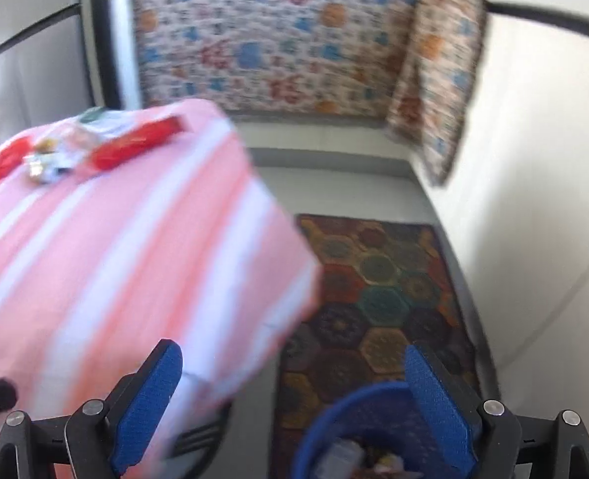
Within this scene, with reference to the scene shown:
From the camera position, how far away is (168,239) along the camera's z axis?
0.645 feet

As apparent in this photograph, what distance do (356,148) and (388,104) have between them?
0.214 metres

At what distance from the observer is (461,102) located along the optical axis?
63.2 cm

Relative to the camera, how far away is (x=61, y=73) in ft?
2.573

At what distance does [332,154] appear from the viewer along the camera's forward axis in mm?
1113

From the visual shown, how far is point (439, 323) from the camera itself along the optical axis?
684 mm

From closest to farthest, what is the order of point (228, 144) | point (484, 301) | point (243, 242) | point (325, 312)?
point (243, 242)
point (228, 144)
point (484, 301)
point (325, 312)

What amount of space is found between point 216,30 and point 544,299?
3.586ft

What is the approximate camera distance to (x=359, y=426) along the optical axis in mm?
416

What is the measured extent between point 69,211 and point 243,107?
2.864 feet

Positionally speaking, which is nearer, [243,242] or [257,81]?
[243,242]

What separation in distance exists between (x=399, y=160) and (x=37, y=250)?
3.756 feet

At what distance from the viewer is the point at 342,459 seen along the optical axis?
402 mm

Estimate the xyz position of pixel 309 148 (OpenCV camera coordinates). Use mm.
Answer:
(55, -341, 1103)

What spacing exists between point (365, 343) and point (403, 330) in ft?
0.340

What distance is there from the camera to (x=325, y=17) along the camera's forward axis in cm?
74.4

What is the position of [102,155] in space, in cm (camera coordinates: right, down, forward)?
(-20.1, -9.2, 26.6)

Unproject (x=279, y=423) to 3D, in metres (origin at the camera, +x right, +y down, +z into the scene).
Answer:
(-0.027, 0.348, 0.502)

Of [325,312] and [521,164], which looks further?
[325,312]

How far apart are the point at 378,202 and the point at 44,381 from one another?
1.032 m

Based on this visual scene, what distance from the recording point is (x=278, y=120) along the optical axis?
3.340 ft

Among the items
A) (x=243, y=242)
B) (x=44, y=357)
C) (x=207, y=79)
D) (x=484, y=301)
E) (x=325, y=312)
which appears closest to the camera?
(x=44, y=357)

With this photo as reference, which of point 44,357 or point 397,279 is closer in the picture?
point 44,357
